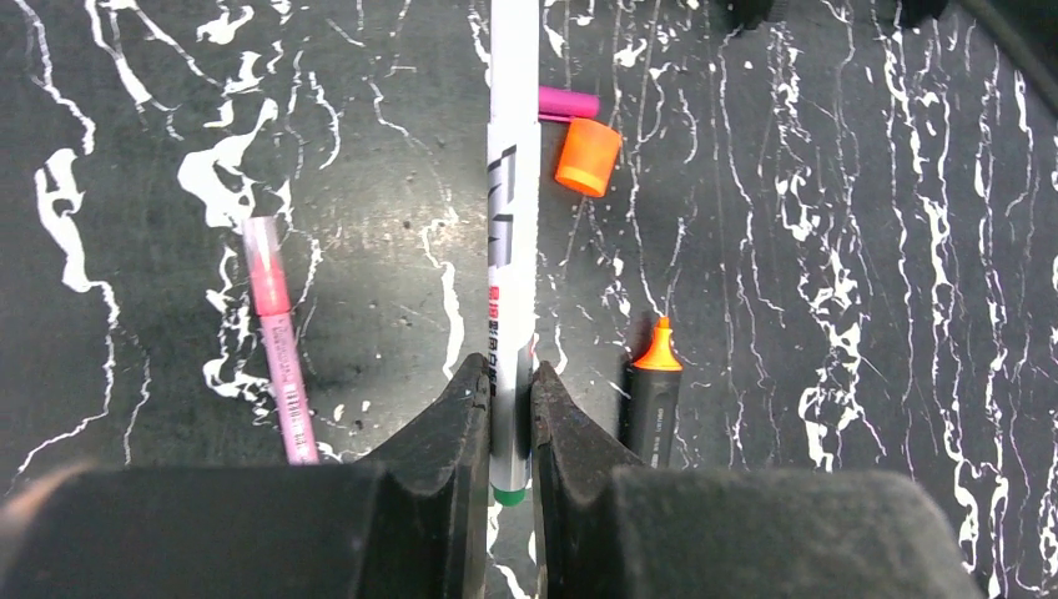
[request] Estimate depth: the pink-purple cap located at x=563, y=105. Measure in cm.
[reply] Roughly 25.7 centimeters.
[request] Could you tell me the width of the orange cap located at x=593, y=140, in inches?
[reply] That'd be about 1.0 inches.
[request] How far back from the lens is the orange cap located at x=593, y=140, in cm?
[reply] Roughly 25.9 centimeters from the viewpoint.
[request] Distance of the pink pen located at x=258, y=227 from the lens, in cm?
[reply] Roughly 21.3 centimeters.
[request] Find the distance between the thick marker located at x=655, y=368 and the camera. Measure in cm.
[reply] 27.5 centimeters.
